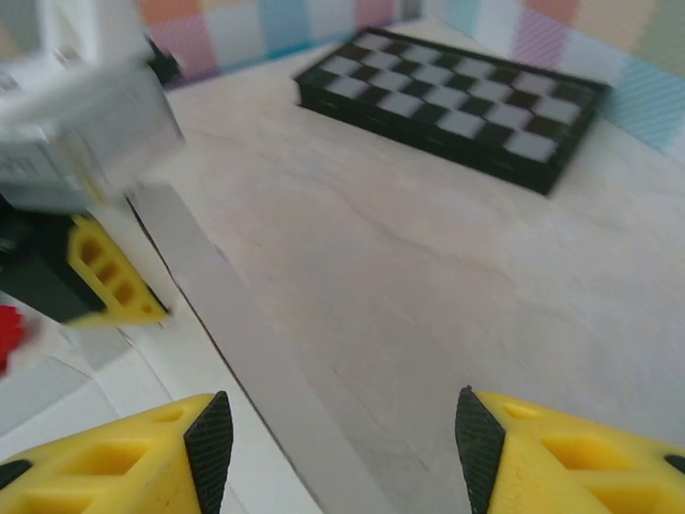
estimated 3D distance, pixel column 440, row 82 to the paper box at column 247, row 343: 19.4in
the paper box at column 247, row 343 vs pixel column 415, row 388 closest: The paper box at column 247, row 343
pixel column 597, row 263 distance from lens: 15.3in
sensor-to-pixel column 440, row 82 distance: 20.9in
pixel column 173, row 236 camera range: 5.3in
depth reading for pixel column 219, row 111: 23.7in
